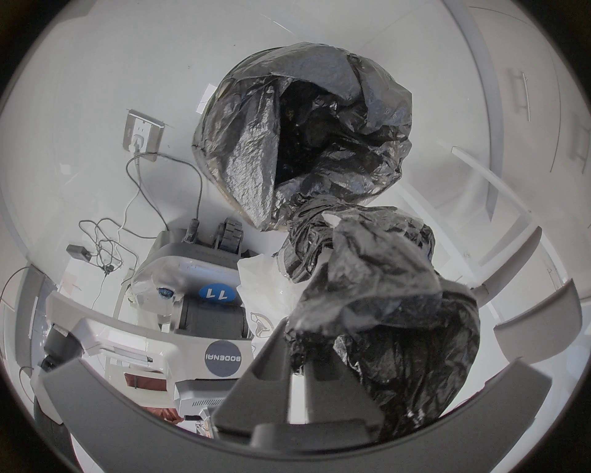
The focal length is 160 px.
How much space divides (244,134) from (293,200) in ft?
0.339

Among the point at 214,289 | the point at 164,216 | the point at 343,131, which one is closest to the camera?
the point at 343,131

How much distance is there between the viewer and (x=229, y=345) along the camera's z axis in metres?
0.272

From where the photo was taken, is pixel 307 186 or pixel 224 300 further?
pixel 224 300

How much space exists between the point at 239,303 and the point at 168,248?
0.774 feet

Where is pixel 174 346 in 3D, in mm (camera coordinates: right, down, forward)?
(-222, 200, 209)

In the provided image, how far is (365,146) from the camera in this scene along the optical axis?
0.179 meters

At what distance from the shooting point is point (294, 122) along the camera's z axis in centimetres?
22.7

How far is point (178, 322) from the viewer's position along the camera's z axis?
0.274m

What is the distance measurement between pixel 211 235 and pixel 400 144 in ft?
2.014

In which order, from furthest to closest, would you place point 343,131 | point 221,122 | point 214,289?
1. point 214,289
2. point 343,131
3. point 221,122

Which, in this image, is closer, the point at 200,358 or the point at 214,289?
the point at 200,358

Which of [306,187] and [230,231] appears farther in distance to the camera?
[230,231]

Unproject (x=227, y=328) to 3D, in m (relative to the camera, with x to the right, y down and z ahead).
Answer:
(-0.165, 0.220, 0.331)

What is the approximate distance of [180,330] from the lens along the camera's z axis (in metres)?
0.261

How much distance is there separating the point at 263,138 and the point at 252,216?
0.315ft

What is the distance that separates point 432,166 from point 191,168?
0.793 m

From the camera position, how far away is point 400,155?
0.164 metres

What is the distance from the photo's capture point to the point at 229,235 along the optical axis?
0.439 m

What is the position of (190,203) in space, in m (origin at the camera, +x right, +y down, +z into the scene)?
(-0.337, -0.106, 0.447)

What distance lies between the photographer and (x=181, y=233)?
43.8 cm

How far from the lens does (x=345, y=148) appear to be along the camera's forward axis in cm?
20.0

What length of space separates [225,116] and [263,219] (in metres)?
0.128
